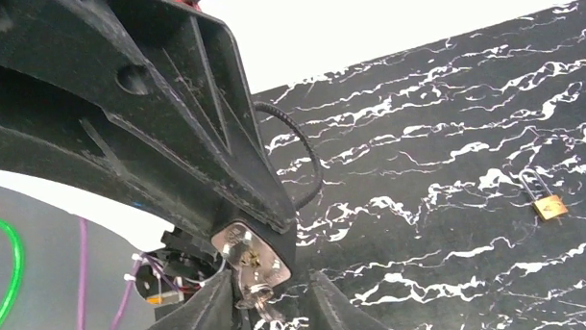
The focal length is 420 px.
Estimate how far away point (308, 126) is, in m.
0.635
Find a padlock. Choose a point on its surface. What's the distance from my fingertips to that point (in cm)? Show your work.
Where the fingertips would meet: pixel (268, 279), depth ≈ 14.9 cm
Padlock: pixel (549, 204), depth ≈ 51.4 cm
Forward = object depth − fingertip depth = 51.4 − 14.9 = 36.5 cm
Right of the fingertips ≈ 34.5 cm
Down from the fingertips ≈ -4.5 cm
Straight-line distance = √(forward² + right² + down²) = √(36.5² + 34.5² + (-4.5)²) = 50.4 cm
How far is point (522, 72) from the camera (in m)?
0.610
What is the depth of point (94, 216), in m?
0.400
